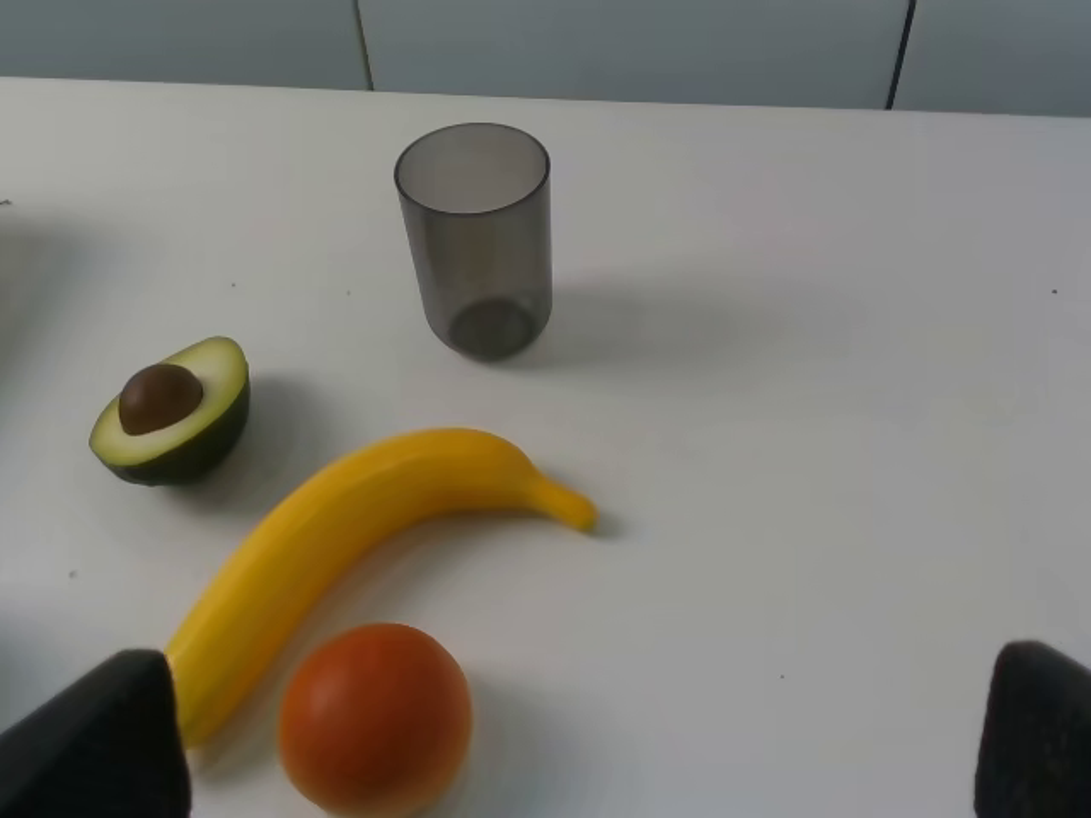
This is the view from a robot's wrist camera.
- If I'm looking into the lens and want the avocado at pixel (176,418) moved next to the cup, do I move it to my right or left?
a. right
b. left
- b
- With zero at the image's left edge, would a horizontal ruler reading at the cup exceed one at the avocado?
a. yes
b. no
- a
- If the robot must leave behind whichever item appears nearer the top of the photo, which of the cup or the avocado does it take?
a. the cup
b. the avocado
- b
